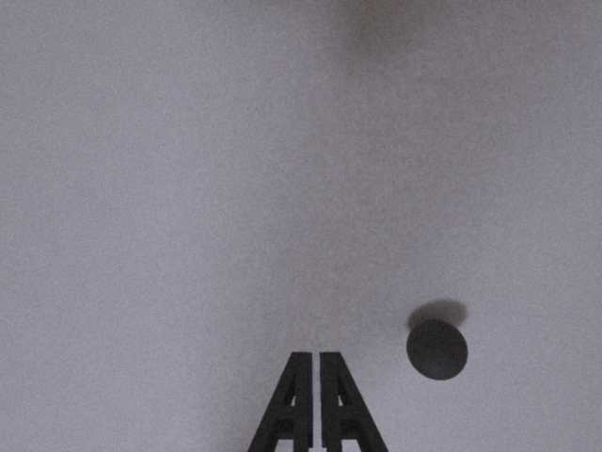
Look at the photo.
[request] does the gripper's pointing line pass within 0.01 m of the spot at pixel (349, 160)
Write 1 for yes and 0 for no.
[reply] 0
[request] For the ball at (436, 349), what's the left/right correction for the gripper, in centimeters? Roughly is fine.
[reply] 9 to the right
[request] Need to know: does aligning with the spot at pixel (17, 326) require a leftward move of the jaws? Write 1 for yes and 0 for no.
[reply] 1
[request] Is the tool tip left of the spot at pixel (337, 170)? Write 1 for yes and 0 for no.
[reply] 1
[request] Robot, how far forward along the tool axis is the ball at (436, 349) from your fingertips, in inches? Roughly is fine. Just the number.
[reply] 4
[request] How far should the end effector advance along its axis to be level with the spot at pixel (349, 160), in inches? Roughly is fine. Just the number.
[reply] 5
